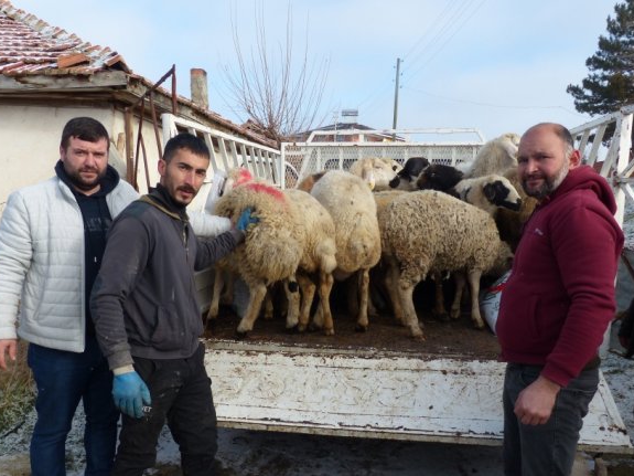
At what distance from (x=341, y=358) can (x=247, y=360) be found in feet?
2.06

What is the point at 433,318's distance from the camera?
461 cm

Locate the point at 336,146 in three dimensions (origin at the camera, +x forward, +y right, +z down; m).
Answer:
(7.40, 0.30, -1.38)

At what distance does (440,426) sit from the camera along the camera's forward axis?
9.40 ft

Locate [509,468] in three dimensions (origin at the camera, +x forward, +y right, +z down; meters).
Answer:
(2.31, 0.91, 1.08)

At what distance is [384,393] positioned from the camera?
3.05 m

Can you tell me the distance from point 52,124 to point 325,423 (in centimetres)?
487

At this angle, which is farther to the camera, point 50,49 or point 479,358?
point 50,49

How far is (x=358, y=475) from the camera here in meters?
3.47

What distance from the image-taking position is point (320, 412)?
2.98 metres

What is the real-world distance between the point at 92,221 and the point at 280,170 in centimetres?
468

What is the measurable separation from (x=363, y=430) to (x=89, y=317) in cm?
165

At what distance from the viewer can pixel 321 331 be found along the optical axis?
4.13 m

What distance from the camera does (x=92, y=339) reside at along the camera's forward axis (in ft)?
8.56

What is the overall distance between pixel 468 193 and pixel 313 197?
1.79 meters

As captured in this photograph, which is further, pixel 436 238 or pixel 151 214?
pixel 436 238

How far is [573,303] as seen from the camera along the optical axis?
1.76 metres

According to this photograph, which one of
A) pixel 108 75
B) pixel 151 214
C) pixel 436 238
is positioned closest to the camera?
pixel 151 214

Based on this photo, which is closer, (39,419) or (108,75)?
(39,419)

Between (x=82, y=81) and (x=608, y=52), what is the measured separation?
25340mm

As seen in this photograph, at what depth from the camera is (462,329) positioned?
422 cm

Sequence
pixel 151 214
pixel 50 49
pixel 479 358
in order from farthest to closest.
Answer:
1. pixel 50 49
2. pixel 479 358
3. pixel 151 214

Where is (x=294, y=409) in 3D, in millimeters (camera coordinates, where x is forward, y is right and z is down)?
(3021, -135, 1047)
